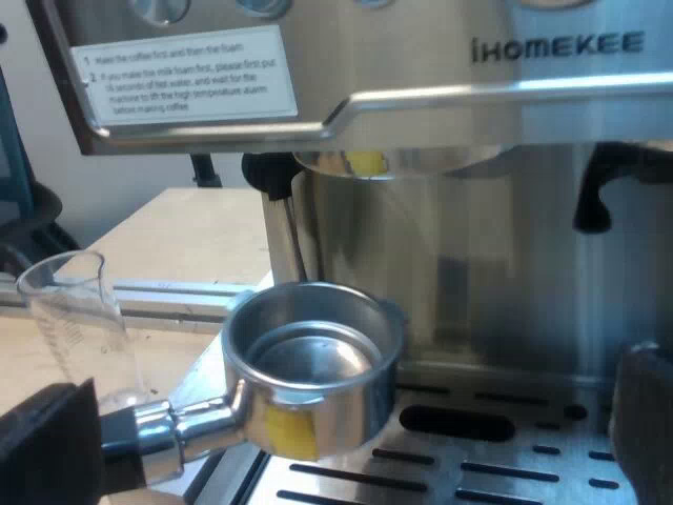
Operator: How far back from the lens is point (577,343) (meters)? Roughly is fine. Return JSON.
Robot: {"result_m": 0.33}
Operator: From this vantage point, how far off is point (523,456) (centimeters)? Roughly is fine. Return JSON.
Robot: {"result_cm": 30}
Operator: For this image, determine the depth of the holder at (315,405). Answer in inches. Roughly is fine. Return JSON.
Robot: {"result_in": 8}
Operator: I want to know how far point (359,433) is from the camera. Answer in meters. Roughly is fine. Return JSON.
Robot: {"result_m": 0.21}
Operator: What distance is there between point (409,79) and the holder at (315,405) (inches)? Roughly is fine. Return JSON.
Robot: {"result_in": 4}
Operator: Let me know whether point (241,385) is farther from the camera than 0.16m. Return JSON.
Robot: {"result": true}
